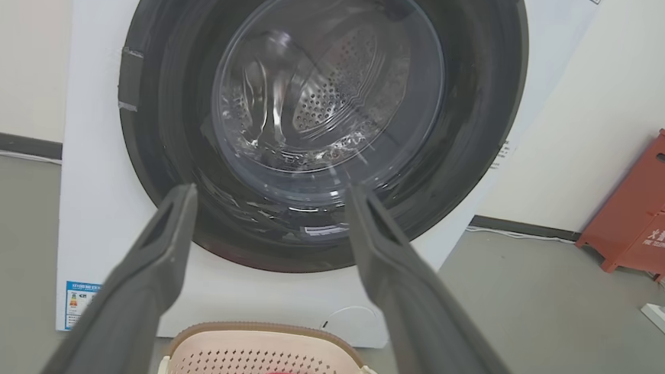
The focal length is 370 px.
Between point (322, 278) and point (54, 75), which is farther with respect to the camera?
point (54, 75)

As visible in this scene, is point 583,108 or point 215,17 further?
point 583,108

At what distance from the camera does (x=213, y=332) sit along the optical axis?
0.561 meters

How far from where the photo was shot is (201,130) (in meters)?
0.489

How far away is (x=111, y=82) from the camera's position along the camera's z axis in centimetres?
42.5

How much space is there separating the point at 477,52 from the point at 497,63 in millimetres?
33

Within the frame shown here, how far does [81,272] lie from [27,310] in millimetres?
160

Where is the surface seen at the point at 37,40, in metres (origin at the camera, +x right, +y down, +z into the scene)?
(-0.778, -0.388, 0.868)

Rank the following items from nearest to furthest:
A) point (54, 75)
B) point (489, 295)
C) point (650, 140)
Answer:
point (54, 75) → point (489, 295) → point (650, 140)

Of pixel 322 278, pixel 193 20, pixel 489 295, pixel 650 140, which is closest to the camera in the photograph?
pixel 193 20

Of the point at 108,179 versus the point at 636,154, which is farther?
the point at 636,154

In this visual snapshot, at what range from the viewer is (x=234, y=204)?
0.543 meters

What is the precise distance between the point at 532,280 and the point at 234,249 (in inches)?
48.59

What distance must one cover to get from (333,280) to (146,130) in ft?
1.318

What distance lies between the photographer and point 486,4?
1.565 ft

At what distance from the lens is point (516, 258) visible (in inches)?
60.12

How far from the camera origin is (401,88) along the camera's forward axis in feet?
1.857

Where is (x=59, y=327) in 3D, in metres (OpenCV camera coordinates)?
(-0.455, 0.237, 0.575)

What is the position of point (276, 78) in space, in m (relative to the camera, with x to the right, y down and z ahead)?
(-0.080, -0.154, 0.521)

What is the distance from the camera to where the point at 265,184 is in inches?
22.36

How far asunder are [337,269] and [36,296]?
1.784ft

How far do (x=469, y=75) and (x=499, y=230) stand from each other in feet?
4.306

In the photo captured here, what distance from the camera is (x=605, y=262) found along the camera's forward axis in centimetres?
177.3
